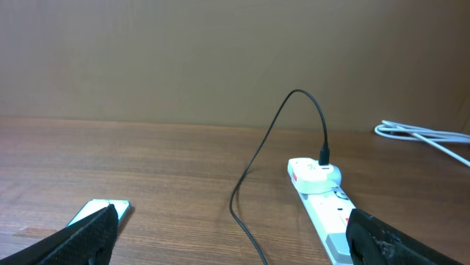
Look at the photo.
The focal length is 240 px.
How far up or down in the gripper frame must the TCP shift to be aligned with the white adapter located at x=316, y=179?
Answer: 13.7 cm down
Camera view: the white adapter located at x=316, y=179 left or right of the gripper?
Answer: Right
